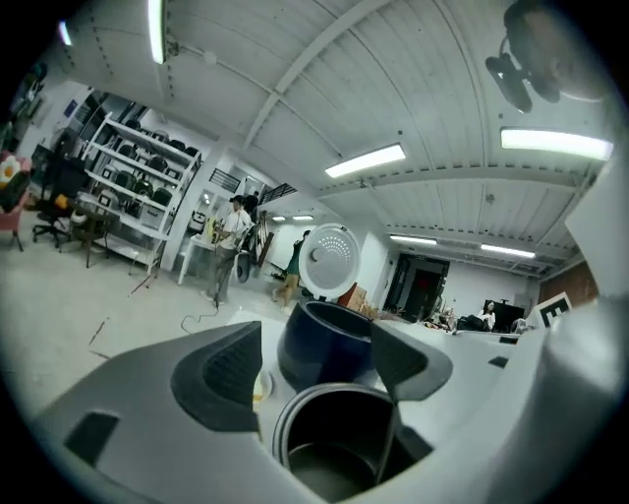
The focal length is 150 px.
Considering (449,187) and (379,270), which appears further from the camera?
(379,270)

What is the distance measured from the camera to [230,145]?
88.28 inches

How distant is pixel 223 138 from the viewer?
2124 mm

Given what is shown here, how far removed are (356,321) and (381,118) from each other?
205.2cm

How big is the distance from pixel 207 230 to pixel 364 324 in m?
2.587

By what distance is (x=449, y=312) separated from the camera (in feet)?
8.768

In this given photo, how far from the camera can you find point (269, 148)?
2.533 m

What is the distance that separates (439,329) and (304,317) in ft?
8.381

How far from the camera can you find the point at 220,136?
208.2cm

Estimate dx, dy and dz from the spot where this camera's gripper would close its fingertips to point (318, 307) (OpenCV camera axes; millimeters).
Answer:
(-7, 126, 337)

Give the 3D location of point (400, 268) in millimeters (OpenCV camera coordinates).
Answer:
(2896, 635, 4848)

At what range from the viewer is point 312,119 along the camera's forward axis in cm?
164.9

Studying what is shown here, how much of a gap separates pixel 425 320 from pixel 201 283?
3.753 m

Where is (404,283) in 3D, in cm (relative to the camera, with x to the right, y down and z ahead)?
(307.0, 120.7, 481.9)

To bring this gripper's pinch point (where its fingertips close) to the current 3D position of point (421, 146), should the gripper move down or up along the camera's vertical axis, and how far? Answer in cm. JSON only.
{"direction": "up", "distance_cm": 136.7}

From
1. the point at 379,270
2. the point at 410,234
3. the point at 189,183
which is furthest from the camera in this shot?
the point at 379,270

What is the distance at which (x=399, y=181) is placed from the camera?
202.6 cm

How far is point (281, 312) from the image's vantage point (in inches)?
104.95

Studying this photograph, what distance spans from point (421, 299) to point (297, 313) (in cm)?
557.0

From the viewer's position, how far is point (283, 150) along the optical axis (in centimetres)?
249.2

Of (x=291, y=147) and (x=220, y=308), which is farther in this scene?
(x=291, y=147)

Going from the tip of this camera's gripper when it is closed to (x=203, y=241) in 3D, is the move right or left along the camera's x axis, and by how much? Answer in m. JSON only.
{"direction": "left", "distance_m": 1.781}

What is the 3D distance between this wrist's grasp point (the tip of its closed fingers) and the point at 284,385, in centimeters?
33.3

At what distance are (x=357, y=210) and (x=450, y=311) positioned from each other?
3.499 metres

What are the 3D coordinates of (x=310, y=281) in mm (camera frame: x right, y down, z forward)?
(-28, 99, 471)

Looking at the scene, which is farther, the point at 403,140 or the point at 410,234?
the point at 410,234

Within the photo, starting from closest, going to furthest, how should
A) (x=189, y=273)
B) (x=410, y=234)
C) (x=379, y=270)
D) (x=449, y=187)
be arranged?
(x=449, y=187) → (x=189, y=273) → (x=410, y=234) → (x=379, y=270)
